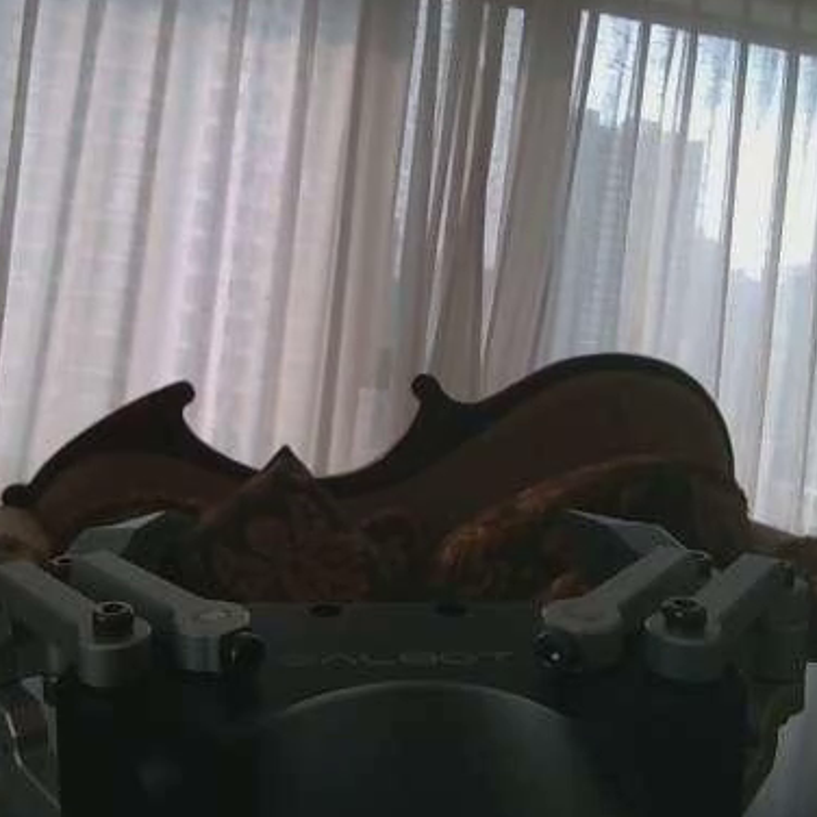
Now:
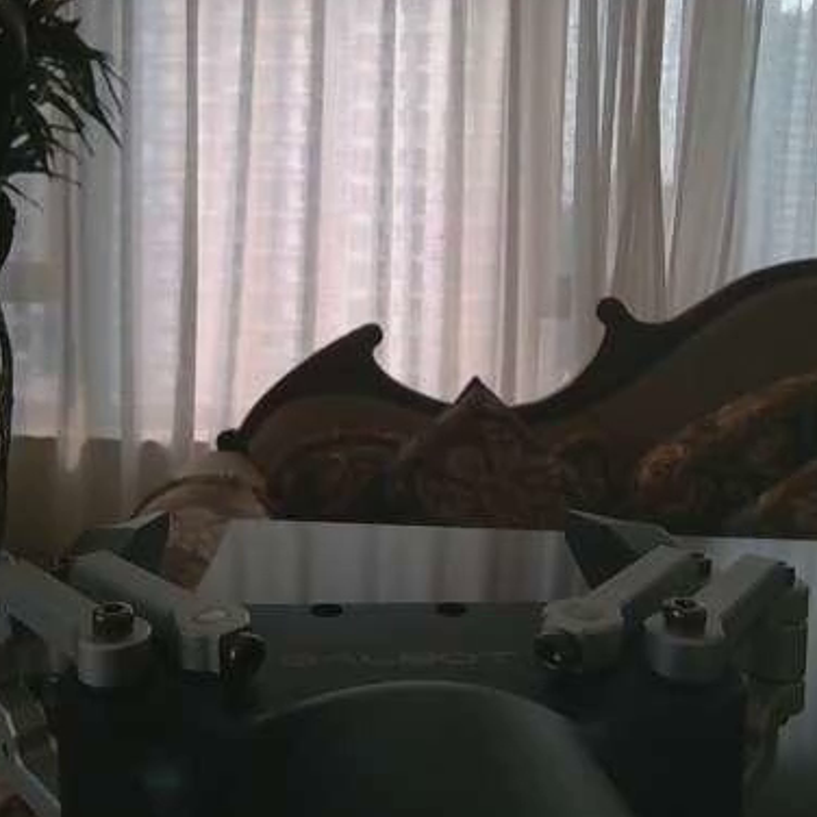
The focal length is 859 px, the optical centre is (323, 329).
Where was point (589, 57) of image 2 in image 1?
[425, 139]
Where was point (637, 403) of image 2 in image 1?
[444, 481]
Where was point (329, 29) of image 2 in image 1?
[172, 76]
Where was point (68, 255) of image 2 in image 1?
out of view
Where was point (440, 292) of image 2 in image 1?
[261, 354]
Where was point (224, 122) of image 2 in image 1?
[51, 156]
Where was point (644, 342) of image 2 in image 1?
[454, 421]
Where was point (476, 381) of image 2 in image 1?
[286, 449]
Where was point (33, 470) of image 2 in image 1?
out of view
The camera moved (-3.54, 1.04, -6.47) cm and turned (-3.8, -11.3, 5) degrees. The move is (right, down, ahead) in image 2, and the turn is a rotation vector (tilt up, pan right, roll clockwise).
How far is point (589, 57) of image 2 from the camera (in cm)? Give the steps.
In image 1: (425, 139)
Lens distortion: small
Corrected for the turn = (425, 139) rotated by (3.8, 11.3, -5) degrees = (586, 52)
Parallax in y = 52 − 57 = -5 px, too small to triangulate
Depth by eye ≈ 247.1 cm
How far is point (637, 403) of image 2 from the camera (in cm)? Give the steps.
In image 1: (444, 481)
Lens distortion: small
Corrected for the turn = (444, 481) rotated by (3.8, 11.3, -5) degrees = (633, 410)
Parallax in y = 410 − 403 = 7 px, too small to triangulate
Depth by eye ≈ 190.5 cm
